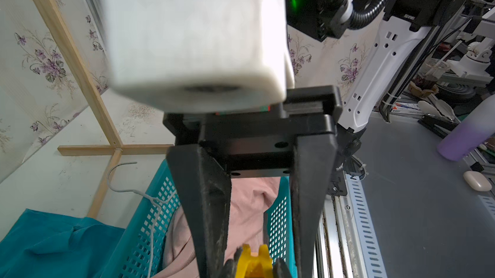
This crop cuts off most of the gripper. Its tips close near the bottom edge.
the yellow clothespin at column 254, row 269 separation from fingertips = 6 millimetres
